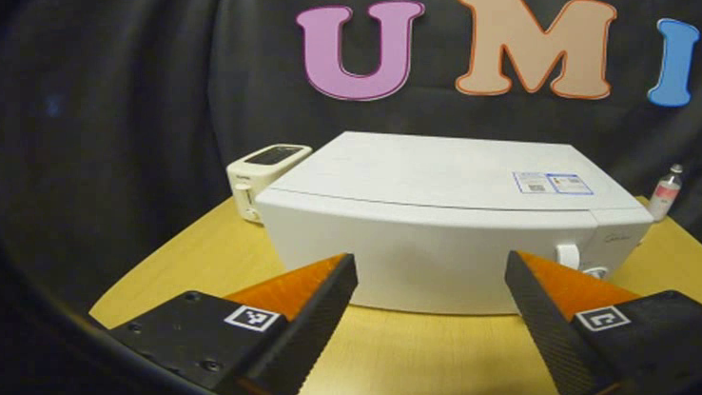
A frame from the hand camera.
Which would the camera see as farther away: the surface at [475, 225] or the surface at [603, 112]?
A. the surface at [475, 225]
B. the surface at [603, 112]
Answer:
B
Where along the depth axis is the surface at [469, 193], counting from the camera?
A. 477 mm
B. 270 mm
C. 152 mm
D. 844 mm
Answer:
B
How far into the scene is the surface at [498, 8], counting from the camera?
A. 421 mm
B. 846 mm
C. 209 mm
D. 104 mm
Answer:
A
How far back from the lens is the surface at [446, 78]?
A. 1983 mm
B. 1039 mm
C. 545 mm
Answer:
C
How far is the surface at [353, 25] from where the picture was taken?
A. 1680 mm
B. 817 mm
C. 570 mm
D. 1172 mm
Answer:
C
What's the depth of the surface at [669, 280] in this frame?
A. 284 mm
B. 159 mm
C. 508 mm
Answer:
A
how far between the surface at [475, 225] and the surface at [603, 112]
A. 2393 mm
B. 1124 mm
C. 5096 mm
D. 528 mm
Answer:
D
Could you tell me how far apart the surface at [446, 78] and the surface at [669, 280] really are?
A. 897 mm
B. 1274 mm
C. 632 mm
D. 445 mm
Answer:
C
